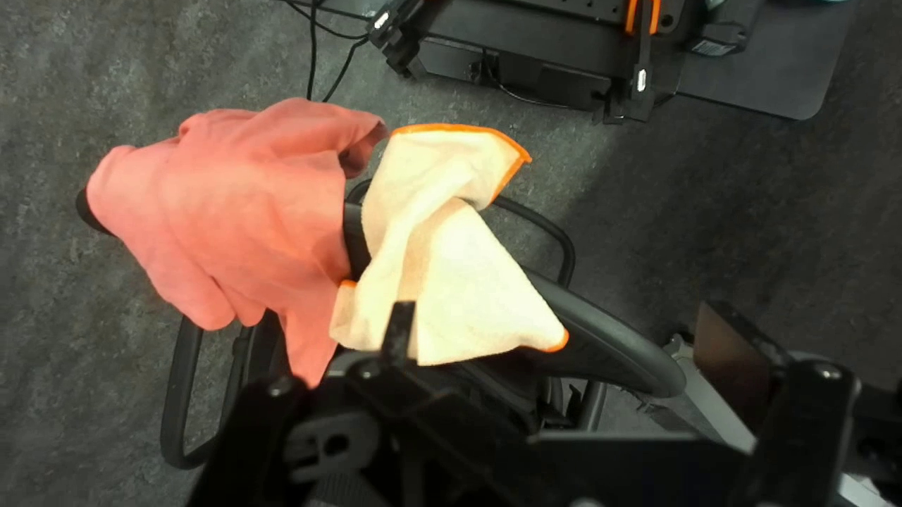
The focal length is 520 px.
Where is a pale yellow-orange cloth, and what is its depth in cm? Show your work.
Pixel: (442, 266)
Opposite edges: (424, 125), (451, 361)
Apparent span = √((451 − 424)² + (361 − 125)²) = 238 px
Real span ≈ 16.8 cm
Distance from the camera = focal length × real span ÷ apparent span = 520 × 16.8 ÷ 238 = 36.7 cm
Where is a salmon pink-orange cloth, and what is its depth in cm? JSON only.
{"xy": [217, 199], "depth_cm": 34.6}
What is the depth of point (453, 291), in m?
0.345
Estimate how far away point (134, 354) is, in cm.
149.5
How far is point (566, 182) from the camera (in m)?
1.279
